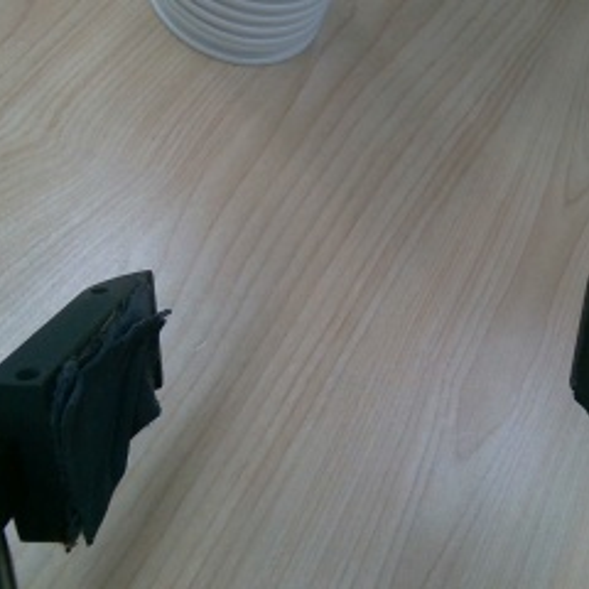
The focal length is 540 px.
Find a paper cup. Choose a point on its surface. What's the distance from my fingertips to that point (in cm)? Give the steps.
Where the fingertips would meet: pixel (359, 330), depth: about 11.4 cm
Paper cup: pixel (246, 30), depth: about 19.4 cm
Forward = object depth - fingertip depth = 19.4 - 11.4 = 8.0 cm
Right of the fingertips: about -3.4 cm
Down from the fingertips: about -10.4 cm
Distance = sqrt(forward^2 + right^2 + down^2) = sqrt(8.0^2 + (-3.4)^2 + (-10.4)^2) = 13.6 cm
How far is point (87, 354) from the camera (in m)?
0.065
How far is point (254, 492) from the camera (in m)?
0.159
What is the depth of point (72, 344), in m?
0.064
